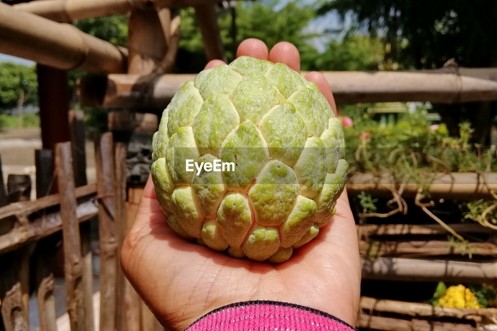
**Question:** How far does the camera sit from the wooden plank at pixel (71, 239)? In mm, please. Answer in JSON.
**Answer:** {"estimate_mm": 1113}

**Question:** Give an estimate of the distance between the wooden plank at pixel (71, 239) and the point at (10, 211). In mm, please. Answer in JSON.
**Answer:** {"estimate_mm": 190}

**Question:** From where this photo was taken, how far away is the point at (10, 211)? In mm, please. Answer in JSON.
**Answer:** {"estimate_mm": 967}

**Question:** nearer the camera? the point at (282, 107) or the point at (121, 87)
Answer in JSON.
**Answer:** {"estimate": "point at (282, 107)"}

